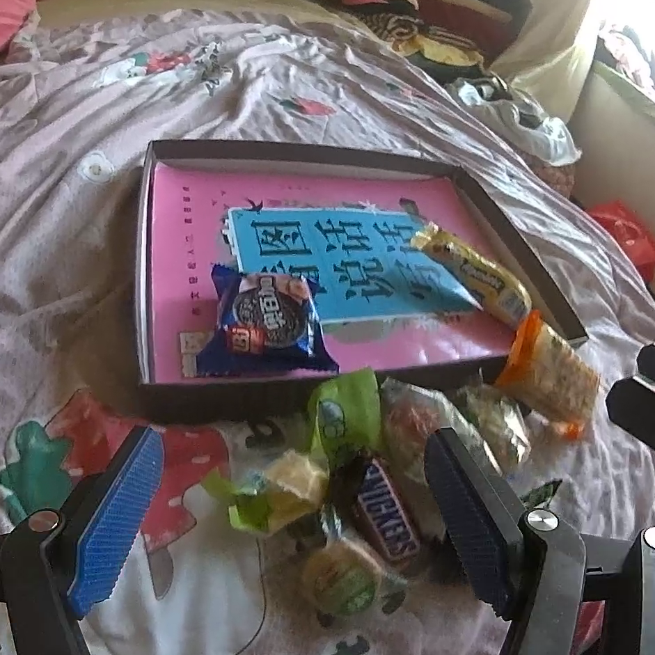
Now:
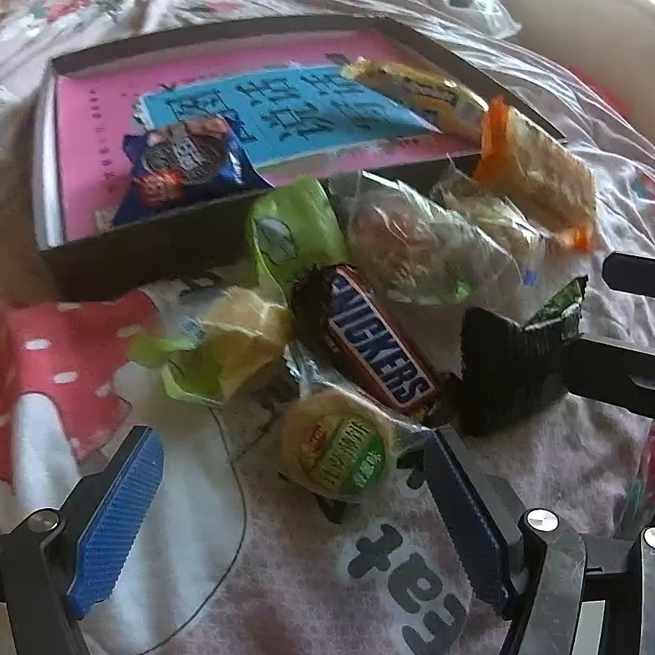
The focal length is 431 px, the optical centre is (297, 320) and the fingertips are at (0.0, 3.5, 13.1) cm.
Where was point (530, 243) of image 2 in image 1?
[520, 457]
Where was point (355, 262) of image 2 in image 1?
[386, 448]
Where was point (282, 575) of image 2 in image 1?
out of view
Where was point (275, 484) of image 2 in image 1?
[289, 596]
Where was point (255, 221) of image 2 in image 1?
[319, 402]
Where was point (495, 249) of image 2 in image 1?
[491, 462]
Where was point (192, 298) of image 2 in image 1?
[258, 452]
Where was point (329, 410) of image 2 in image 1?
[343, 559]
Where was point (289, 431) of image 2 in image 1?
[311, 566]
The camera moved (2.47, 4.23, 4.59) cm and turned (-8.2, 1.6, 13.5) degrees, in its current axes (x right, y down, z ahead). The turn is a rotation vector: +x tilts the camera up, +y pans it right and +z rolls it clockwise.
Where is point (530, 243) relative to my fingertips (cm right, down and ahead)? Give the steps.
Match in image 1: (520, 457)
Lens distortion: too large to triangulate
Estimated depth ≈ 14.8 cm
Right of the camera ≈ 9.1 cm
Down from the camera ≈ -3.0 cm
Offset = (right, down, depth) − fingertips = (9.1, -3.0, 14.8) − (0.0, 3.5, 13.1) = (9.1, -6.5, 1.7) cm
Between the fingers? no
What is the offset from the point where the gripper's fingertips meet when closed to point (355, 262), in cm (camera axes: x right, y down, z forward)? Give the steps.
Match in image 1: (386, 448)
Lens distortion: small
Without the rotation = (386, 448) rotated by (8.2, -1.6, -13.5) degrees = (391, 361)
Disparity in y = 361 − 262 = 99 px
Pixels from centre = 361 − 320 = 41 px
Depth = (focal length × move down − pixels from centre × move ahead) / disparity = (431 × 4.23 − 41 × 4.59) / 99 = (1823.13 − 188.19) / 99 = 1634.94 / 99 = 16.5 cm
Right of the camera = (x − centre x) × depth / focal length = (355 − 297) × 16.5 / 431 = 2.2 cm
Down from the camera = (y − centre y) × depth / focal length = (262 − 320) × 16.5 / 431 = -2.2 cm
Offset = (right, down, depth) − fingertips = (2.2, -2.2, 16.5) − (0.0, 3.5, 13.1) = (2.2, -5.7, 3.4) cm
Between the fingers? no
